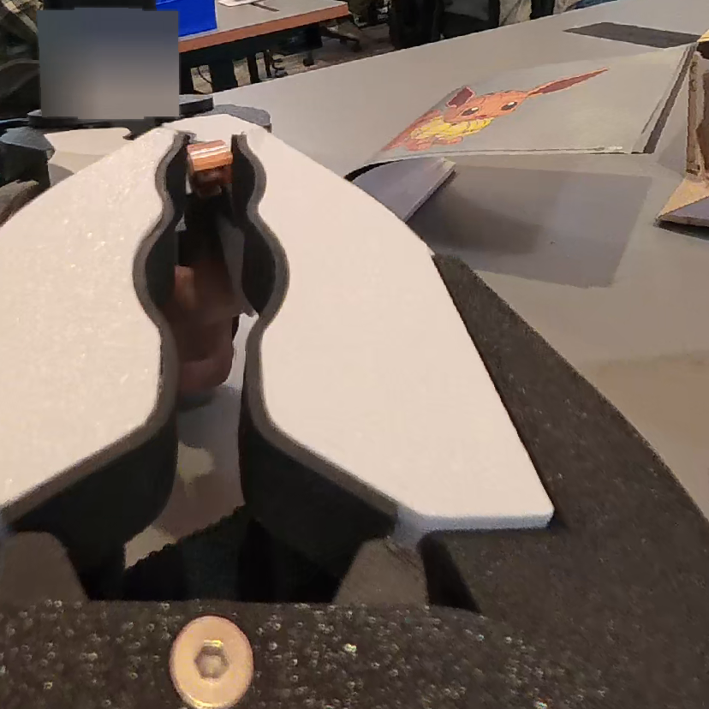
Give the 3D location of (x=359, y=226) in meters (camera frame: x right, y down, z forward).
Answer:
(0.000, -0.019, 0.101)

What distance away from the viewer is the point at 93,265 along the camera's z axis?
8.7 centimetres

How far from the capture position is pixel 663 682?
0.067 metres

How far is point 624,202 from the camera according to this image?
0.408 m

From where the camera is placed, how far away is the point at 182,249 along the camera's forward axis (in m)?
0.215

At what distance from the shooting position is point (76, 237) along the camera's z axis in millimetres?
90

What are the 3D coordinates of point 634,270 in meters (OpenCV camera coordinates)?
(0.124, -0.045, 0.351)

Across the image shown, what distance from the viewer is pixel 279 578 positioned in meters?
0.230

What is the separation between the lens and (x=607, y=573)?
0.072 m

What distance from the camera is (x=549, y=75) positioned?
1.268 ft

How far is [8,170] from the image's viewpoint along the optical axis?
199 mm

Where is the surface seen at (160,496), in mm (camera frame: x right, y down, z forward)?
(-22, 15, 81)
